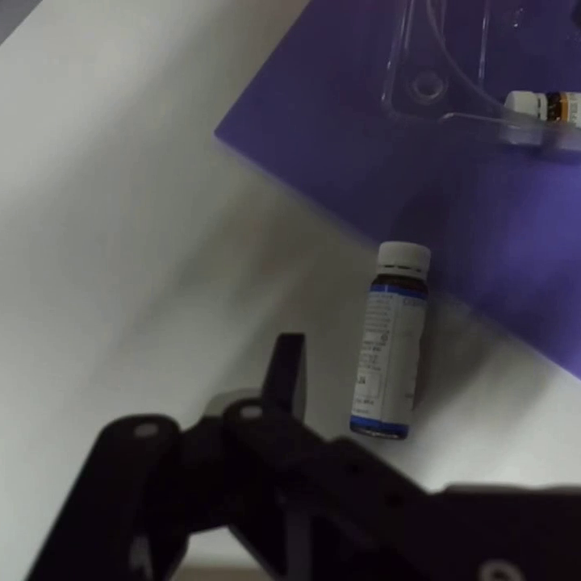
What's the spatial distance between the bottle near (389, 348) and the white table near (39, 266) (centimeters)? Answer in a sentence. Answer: Measured point to point, the bottle near (389, 348) and the white table near (39, 266) are 15.3 centimeters apart.
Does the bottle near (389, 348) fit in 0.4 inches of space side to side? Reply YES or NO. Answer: NO
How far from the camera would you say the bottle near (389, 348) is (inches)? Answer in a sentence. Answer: The distance from the camera to the bottle near (389, 348) is 9.2 inches.
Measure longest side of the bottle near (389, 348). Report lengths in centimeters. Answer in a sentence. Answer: Based on the photo, the length of the bottle near (389, 348) is estimated at 7.8 centimeters.
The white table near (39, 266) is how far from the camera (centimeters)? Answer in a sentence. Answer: The white table near (39, 266) appears at a camera distance of 25.3 centimeters.
